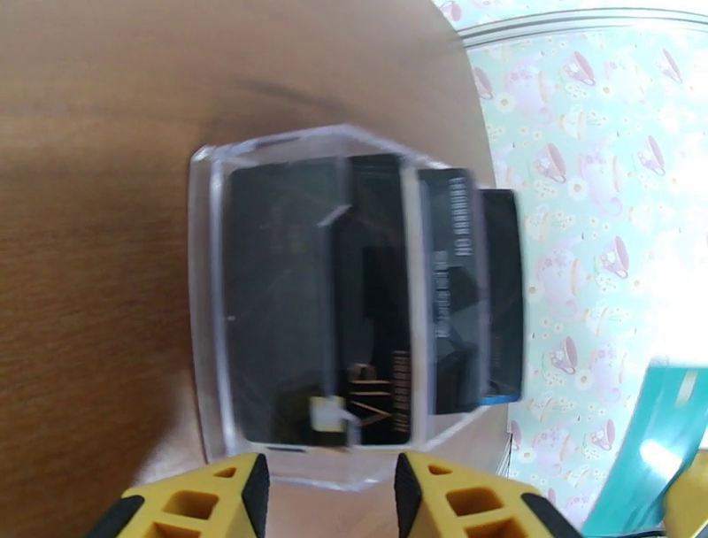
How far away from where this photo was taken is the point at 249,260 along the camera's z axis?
105mm

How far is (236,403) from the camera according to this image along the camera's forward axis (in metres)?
0.105

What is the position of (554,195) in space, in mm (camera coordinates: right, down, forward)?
(347, -132, 505)

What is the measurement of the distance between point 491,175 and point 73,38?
1.648ft

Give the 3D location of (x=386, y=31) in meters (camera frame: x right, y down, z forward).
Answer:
(0.038, -0.186, 0.233)

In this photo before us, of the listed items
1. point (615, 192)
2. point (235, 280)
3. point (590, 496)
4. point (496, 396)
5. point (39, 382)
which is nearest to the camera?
point (39, 382)

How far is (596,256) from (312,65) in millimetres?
532

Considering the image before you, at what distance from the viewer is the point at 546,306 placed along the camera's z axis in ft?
1.770

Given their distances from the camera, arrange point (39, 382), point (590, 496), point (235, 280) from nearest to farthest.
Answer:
point (39, 382) → point (235, 280) → point (590, 496)

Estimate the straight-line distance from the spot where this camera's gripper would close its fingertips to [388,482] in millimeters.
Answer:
134

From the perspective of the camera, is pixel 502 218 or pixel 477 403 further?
pixel 502 218

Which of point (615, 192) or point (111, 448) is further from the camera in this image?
point (615, 192)

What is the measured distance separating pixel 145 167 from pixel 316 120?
0.089 m

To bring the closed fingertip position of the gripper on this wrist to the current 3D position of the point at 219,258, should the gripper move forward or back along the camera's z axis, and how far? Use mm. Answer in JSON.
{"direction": "forward", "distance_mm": 22}

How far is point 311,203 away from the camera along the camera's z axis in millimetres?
101

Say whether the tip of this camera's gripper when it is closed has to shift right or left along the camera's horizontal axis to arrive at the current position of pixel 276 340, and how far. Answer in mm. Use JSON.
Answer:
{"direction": "left", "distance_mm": 19}

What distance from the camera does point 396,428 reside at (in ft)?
0.323

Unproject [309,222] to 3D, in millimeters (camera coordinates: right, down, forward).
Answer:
(-7, -15, 100)

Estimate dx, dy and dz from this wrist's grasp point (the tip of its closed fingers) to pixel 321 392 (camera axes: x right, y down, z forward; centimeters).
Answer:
(-0.6, -1.7, 0.8)

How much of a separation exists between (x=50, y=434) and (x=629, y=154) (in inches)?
26.66

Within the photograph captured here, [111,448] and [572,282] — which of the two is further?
[572,282]

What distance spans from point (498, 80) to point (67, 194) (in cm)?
64.1

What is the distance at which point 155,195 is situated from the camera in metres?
0.097

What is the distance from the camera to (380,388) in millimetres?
99

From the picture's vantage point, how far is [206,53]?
0.110m

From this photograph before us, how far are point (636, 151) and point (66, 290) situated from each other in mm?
662

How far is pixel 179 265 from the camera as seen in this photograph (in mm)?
104
